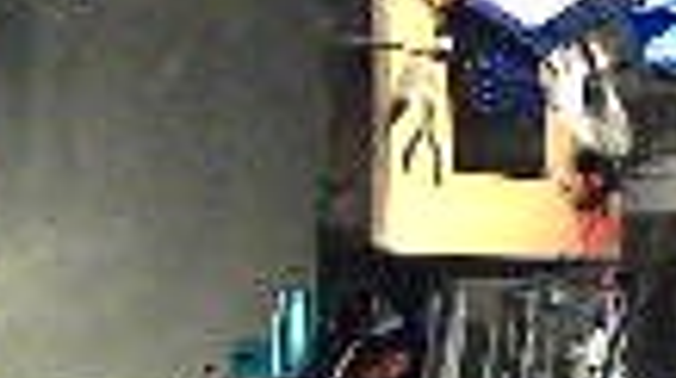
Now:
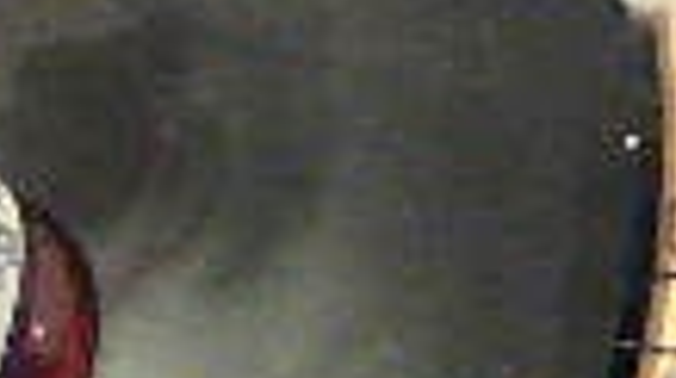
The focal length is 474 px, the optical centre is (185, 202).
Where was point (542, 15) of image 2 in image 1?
out of view
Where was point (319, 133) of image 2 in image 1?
out of view
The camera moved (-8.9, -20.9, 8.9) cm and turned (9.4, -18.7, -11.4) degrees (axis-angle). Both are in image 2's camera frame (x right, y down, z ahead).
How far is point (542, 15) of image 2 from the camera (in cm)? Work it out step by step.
Match in image 1: out of view, so can't triangulate
Estimated depth ≈ 37.5 cm
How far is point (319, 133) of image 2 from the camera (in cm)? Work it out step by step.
Match in image 1: out of view, so can't triangulate
Estimated depth ≈ 31.4 cm
